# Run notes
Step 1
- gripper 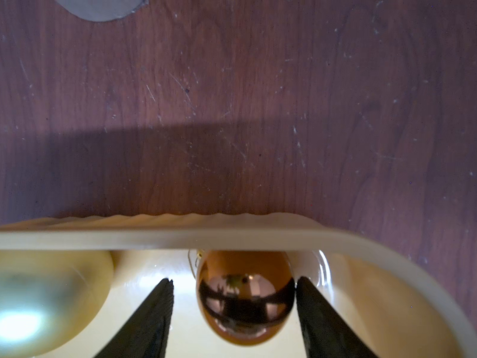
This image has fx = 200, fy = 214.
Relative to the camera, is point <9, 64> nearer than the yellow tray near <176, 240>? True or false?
False

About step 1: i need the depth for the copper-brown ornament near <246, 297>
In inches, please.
3.0

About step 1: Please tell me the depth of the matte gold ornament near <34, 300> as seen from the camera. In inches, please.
3.5

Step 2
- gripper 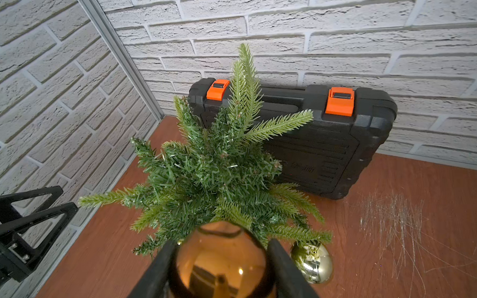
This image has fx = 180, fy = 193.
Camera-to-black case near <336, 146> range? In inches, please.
13.1

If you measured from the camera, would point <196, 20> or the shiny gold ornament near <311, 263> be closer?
shiny gold ornament near <311, 263>

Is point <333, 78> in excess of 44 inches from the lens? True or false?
False

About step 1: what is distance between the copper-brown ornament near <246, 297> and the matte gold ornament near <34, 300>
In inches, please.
3.8

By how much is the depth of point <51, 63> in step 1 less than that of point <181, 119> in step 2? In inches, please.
3.1

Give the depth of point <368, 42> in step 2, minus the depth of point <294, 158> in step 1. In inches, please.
10.7

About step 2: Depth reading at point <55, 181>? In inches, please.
20.5

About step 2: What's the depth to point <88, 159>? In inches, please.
23.9

